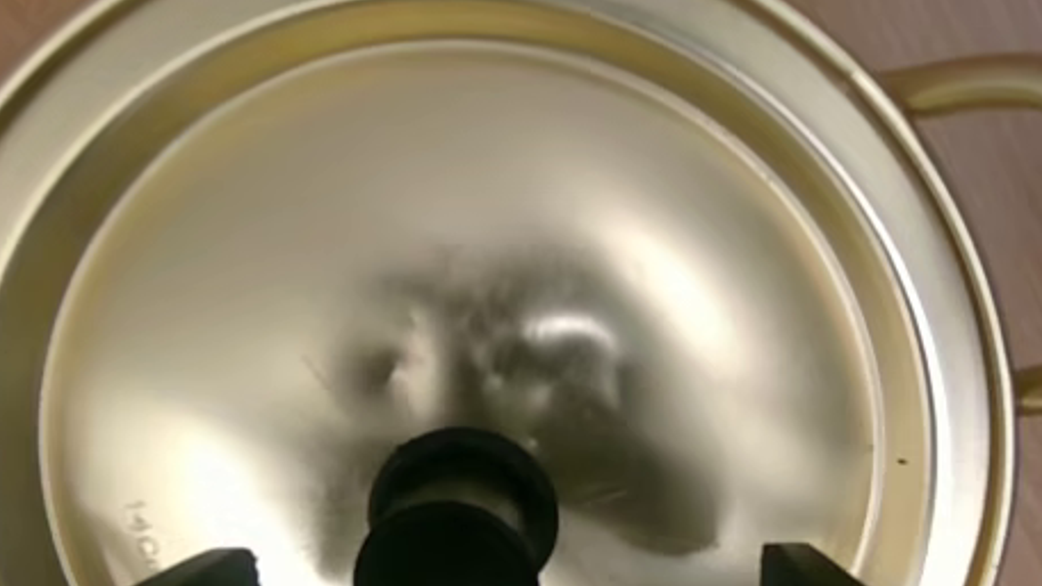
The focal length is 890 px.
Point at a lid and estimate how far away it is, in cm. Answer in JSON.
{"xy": [543, 217], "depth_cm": 13.5}
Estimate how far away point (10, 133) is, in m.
0.123
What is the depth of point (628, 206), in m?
0.135
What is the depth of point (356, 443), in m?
0.142
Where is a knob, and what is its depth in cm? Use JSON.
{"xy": [452, 578], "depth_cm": 11.2}
